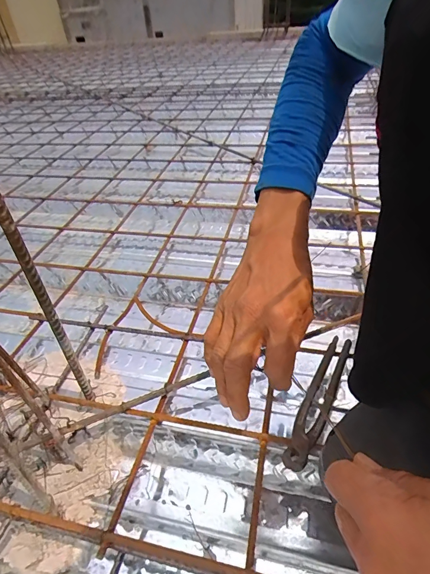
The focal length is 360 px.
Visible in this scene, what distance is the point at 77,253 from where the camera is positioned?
86.1cm

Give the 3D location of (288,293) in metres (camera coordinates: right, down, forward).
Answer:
(0.061, 0.005, 0.295)

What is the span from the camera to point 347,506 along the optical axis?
0.639ft

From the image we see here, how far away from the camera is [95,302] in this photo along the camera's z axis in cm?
79.0

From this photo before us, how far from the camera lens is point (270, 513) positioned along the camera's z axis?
0.451 m

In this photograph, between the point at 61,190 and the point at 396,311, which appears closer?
the point at 396,311

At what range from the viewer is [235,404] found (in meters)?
0.298

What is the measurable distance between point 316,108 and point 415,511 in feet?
1.121

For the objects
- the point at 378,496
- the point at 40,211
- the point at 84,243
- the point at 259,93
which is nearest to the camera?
the point at 378,496

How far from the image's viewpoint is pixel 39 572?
41.2 cm

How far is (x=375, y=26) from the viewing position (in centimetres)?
31.6

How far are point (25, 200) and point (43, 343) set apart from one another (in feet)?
2.151

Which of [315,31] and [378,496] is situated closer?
[378,496]

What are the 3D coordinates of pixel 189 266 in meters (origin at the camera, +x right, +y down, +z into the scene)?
(-0.055, -0.044, 0.778)

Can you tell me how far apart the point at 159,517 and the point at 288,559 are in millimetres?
162

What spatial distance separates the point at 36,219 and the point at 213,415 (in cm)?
89.8

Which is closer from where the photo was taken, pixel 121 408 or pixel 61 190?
pixel 121 408

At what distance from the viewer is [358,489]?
194mm

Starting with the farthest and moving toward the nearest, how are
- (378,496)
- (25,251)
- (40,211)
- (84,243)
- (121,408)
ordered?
(40,211) > (84,243) > (121,408) > (25,251) > (378,496)

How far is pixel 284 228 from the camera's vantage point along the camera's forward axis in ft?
1.082

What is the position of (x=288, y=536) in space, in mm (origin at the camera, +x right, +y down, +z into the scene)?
(88, 300, 431)

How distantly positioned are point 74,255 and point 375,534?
32.20 inches

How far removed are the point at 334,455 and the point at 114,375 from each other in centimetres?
34.3
